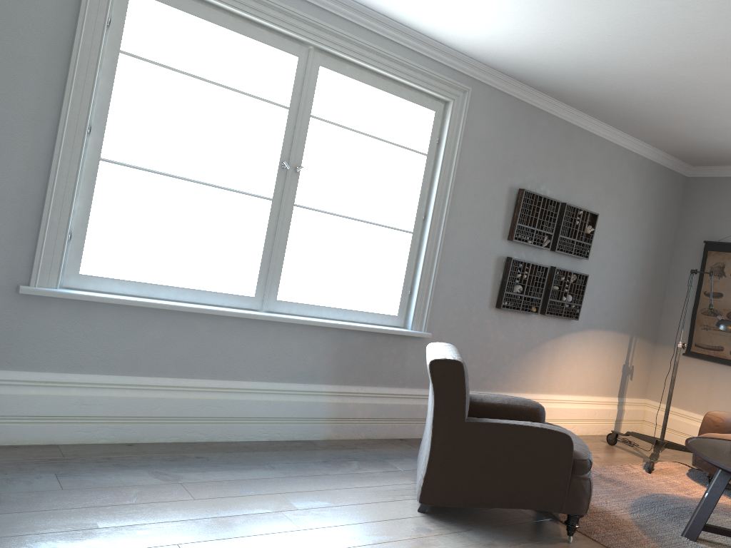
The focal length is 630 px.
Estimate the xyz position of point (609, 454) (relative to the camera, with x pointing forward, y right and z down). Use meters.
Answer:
(5.24, 2.02, 1.53)

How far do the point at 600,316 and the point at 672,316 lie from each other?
106 cm

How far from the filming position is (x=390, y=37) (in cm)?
412

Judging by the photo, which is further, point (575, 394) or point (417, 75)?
point (575, 394)

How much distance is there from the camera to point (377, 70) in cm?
412

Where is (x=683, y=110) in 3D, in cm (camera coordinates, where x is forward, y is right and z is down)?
(473, 238, -119)

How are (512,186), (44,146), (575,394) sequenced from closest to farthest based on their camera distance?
(44,146), (512,186), (575,394)

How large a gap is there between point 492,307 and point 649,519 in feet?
6.08

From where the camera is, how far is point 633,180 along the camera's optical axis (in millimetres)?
5889

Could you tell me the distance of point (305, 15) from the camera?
372 centimetres

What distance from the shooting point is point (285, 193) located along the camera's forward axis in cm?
385

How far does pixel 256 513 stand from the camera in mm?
2806

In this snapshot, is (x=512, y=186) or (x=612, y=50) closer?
(x=612, y=50)

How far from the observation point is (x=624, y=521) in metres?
3.58

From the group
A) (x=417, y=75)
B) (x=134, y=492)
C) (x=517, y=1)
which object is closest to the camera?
(x=134, y=492)

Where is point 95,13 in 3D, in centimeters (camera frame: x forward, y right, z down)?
(309, -132, -125)

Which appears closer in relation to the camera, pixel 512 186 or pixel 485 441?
pixel 485 441

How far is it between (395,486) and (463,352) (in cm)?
159

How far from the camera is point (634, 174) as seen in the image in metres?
5.88

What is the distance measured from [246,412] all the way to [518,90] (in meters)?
3.09

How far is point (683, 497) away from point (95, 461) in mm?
3688

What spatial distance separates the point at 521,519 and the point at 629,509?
2.94 ft

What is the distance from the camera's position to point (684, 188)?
6416 millimetres
